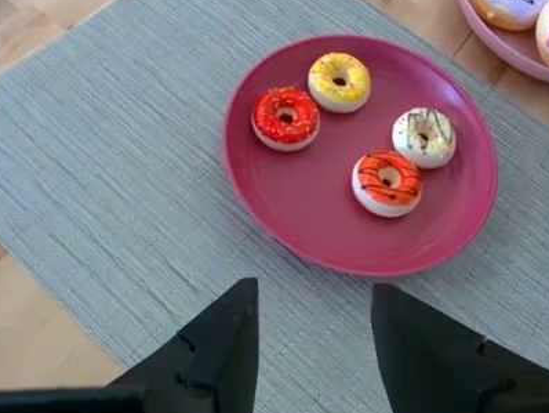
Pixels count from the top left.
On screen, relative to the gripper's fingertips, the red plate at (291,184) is higher.
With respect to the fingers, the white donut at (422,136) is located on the right.
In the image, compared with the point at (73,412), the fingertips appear higher.
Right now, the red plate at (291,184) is 9 inches from the gripper tips.
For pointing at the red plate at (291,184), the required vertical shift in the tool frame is down.
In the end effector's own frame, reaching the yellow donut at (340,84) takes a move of 1 inch right, 2 inches up and 11 inches forward.
